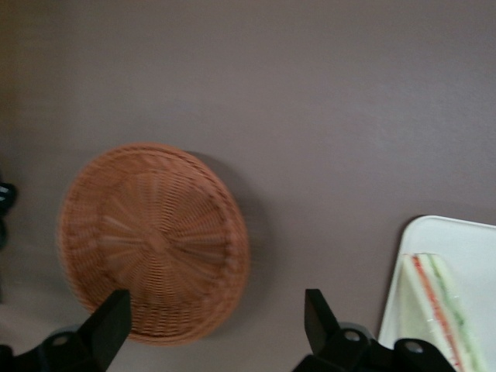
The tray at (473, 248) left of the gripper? no
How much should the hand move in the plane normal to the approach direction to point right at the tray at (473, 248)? right by 29.9 centimeters, down by 5.8 centimeters
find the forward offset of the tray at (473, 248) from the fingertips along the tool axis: 21.0 centimeters
